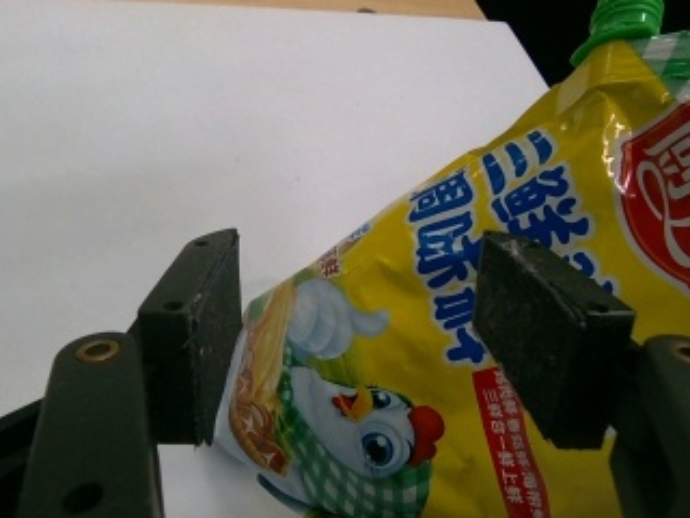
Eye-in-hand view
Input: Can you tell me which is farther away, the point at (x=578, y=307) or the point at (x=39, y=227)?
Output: point at (x=39, y=227)
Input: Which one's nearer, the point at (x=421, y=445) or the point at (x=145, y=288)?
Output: point at (x=421, y=445)
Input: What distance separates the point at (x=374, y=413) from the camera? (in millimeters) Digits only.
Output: 140
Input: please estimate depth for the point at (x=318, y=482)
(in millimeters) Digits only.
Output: 153
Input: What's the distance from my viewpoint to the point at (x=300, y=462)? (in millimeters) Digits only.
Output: 156
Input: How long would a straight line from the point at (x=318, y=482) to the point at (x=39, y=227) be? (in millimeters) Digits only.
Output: 151
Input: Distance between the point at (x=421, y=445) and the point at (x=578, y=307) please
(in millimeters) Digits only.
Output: 76
